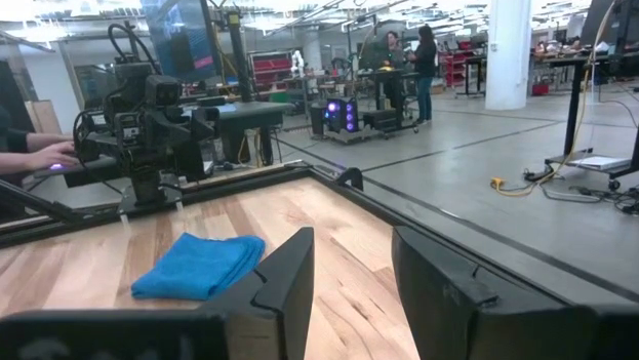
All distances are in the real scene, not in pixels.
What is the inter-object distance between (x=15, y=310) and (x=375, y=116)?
496.1cm

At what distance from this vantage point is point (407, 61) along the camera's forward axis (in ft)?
17.00

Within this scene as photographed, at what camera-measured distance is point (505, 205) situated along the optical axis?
263.8 cm

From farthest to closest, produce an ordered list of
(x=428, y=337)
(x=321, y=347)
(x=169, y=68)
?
(x=169, y=68) > (x=321, y=347) > (x=428, y=337)

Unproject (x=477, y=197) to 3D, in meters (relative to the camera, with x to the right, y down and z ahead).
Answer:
(1.351, 0.149, 2.836)

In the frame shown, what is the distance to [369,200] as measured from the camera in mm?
624

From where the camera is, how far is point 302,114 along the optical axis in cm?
629.8

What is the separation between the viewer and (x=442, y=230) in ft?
7.77

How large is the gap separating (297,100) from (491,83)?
132.60 inches

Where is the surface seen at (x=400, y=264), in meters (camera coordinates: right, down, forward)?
(0.023, 0.024, 0.096)

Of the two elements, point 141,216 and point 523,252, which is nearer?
point 141,216

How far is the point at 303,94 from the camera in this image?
6001mm

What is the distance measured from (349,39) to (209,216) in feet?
18.51

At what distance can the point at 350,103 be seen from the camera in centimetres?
498.8

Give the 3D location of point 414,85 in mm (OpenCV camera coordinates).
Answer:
(1551, -1535, 5412)

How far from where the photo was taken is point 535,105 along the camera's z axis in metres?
5.97

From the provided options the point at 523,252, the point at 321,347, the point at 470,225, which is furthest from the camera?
the point at 470,225

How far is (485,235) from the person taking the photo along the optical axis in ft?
7.39

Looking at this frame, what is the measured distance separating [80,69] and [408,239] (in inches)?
250.66

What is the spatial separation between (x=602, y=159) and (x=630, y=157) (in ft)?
1.13

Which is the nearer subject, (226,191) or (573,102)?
(226,191)

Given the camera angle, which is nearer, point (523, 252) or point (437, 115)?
point (523, 252)

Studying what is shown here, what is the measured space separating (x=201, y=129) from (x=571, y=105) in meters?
3.80
